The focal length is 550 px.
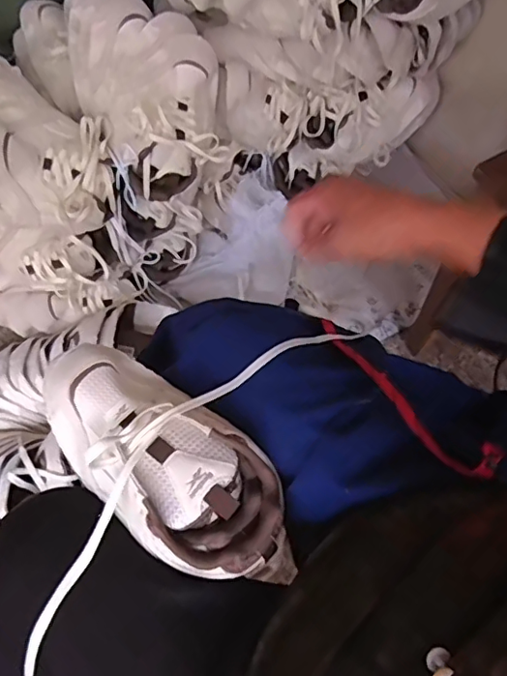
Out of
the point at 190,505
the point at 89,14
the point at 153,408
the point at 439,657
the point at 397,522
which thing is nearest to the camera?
the point at 439,657

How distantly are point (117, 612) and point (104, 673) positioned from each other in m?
0.04

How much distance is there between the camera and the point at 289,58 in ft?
2.70

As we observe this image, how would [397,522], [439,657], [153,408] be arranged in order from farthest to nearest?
[153,408]
[397,522]
[439,657]

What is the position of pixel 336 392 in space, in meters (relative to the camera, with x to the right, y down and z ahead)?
(0.068, 0.045, 0.451)

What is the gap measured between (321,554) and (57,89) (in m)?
0.75

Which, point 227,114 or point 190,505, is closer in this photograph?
point 190,505

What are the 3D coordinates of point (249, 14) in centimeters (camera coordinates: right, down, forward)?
(-0.6, -43.6, 74.3)

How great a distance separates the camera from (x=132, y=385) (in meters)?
0.47

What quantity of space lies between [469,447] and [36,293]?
2.283ft

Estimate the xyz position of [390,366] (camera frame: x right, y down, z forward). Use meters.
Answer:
(0.123, 0.025, 0.491)

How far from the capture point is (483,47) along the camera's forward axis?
0.85m

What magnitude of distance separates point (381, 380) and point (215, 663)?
24.2cm

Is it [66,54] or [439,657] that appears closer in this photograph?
[439,657]

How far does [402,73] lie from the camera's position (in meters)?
0.86

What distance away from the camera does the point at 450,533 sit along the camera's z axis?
32.1cm

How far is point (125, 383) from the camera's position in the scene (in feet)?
1.52

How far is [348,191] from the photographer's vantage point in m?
0.39

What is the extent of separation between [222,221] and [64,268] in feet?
1.11

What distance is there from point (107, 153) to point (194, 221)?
0.20 metres

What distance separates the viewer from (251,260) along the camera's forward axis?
1.00 metres

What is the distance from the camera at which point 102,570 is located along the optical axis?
38.1 centimetres
